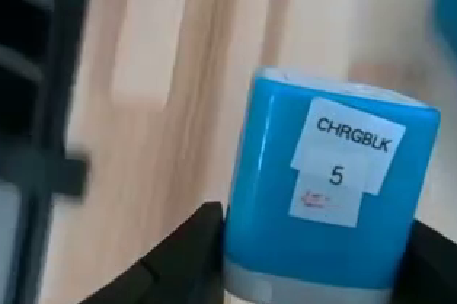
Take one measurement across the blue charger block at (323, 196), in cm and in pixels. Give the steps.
Physical size ≈ 3.1 cm
Opposite edges: (234, 178), (412, 214)
Size in pixels = √((412 − 234)² + (214 − 178)²) = 182 px
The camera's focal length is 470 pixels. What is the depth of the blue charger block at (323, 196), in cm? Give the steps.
Distance = focal length × physical size / size in pixels = 470 × 3.1 / 182 = 8.0 cm
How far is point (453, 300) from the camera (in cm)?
6.7
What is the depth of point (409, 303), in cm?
8.1
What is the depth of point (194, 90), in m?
0.237
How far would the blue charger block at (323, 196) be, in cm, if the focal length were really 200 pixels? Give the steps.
Distance = focal length × physical size / size in pixels = 200 × 3.1 / 182 = 3.4 cm
